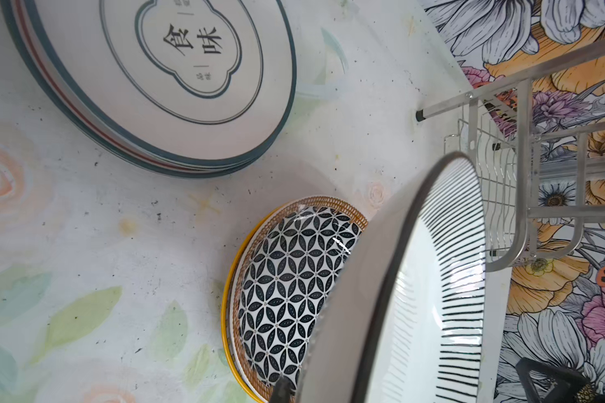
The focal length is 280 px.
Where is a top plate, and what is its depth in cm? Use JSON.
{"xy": [181, 71], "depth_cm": 21.0}
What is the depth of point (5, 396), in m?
0.18
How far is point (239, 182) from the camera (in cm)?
27.8
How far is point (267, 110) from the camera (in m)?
0.25
